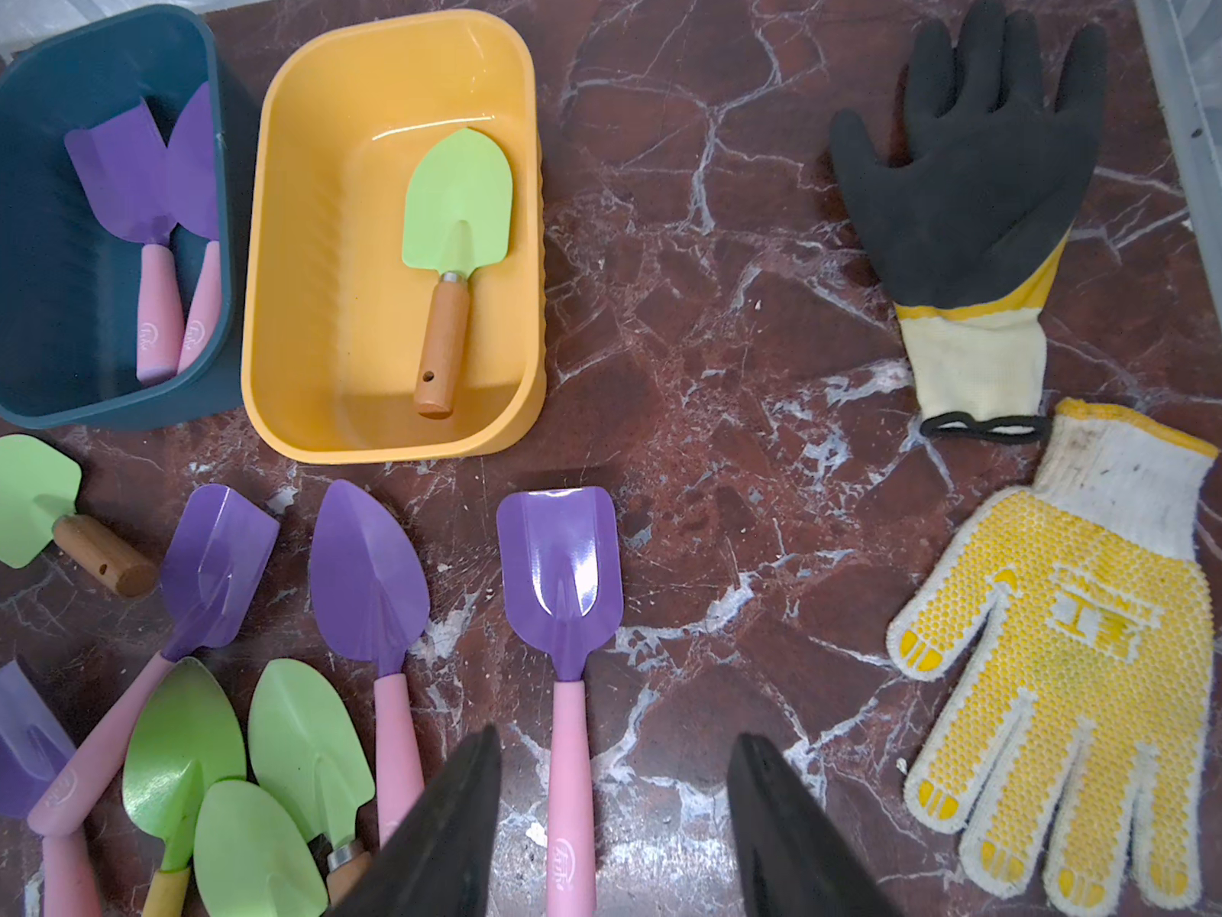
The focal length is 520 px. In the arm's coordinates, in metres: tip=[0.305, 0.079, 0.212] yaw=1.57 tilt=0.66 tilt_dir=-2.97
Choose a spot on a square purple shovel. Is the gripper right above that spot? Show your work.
Square purple shovel: at (559, 571)
Spot straight below the gripper: (662, 628)
Error right in the picture ≈ -0.058 m
Error up in the picture ≈ 0.029 m
Picture right, in the arm's axes = (cos(yaw), sin(yaw)) = (cos(1.57), sin(1.57)) = (0.001, 1.000)
Picture up, in the arm's axes = (-sin(yaw), cos(yaw)) = (-1.000, 0.001)
Move = error right × picture right + error up × picture up = -0.058 × (0.001, 1.000) + 0.029 × (-1.000, 0.001) = (-0.029, -0.058) m
Goal = tip + move = (0.305, 0.079) + (-0.029, -0.058) = (0.276, 0.021) m
Length of the move = √((-0.029)² + (-0.058)²) = 0.065 m
Lined up (within 0.02 m)? 0.065 ≥ 0.02, so no
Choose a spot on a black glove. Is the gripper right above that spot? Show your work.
Black glove: at (966, 176)
Spot straight below the gripper: (662, 628)
Error right in the picture ≈ 0.172 m
Error up in the picture ≈ 0.232 m
Picture right, in the arm's axes = (cos(yaw), sin(yaw)) = (cos(1.57), sin(1.57)) = (0.001, 1.000)
Picture up, in the arm's axes = (-sin(yaw), cos(yaw)) = (-1.000, 0.001)
Move = error right × picture right + error up × picture up = 0.172 × (0.001, 1.000) + 0.232 × (-1.000, 0.001) = (-0.232, 0.172) m
Goal = tip + move = (0.305, 0.079) + (-0.232, 0.172) = (0.073, 0.251) m
Length of the move = √((-0.232)² + 0.172²) = 0.289 m
Lined up (within 0.02 m)? 0.289 ≥ 0.02, so no
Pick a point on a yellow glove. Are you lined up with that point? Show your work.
Yellow glove: at (1062, 651)
Spot straight below the gripper: (662, 628)
Error right in the picture ≈ 0.206 m
Error up in the picture ≈ -0.006 m
Picture right, in the arm's axes = (cos(yaw), sin(yaw)) = (cos(1.57), sin(1.57)) = (0.001, 1.000)
Picture up, in the arm's axes = (-sin(yaw), cos(yaw)) = (-1.000, 0.001)
Move = error right × picture right + error up × picture up = 0.206 × (0.001, 1.000) + (-0.006) × (-1.000, 0.001) = (0.006, 0.206) m
Goal = tip + move = (0.305, 0.079) + (0.006, 0.206) = (0.311, 0.285) m
Length of the move = √(0.006² + 0.206²) = 0.206 m
Lined up (within 0.02 m)? 0.206 ≥ 0.02, so no
